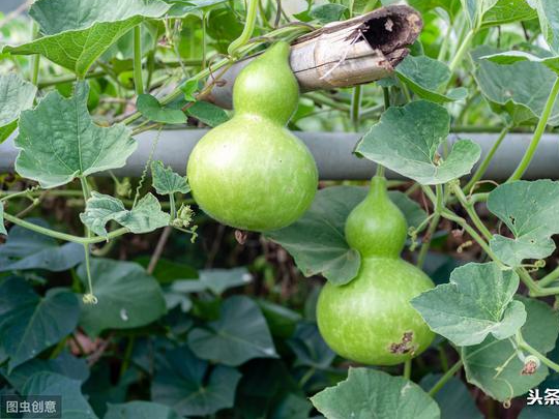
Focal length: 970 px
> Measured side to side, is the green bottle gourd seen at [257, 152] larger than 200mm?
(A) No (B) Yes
A
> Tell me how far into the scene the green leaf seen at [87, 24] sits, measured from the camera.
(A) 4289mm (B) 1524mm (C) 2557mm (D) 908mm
D
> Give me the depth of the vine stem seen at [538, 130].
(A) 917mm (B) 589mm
A
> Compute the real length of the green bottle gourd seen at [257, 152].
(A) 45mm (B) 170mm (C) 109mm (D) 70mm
B
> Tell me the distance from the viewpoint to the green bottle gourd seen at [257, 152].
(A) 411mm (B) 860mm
B
